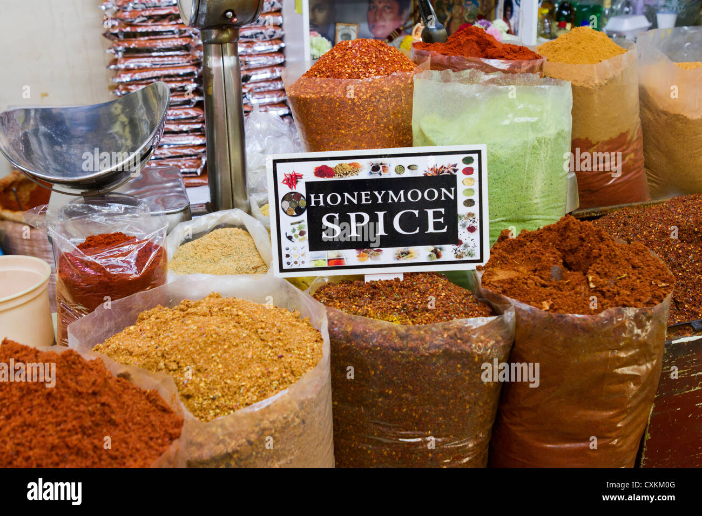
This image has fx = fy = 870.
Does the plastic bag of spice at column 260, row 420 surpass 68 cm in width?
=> no
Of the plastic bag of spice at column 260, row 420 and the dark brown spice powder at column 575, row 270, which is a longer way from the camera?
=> dark brown spice powder
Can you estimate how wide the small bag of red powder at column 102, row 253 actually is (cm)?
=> 18.5
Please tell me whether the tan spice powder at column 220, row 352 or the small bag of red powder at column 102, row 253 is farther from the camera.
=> small bag of red powder
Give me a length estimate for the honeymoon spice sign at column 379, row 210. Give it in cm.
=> 30.3
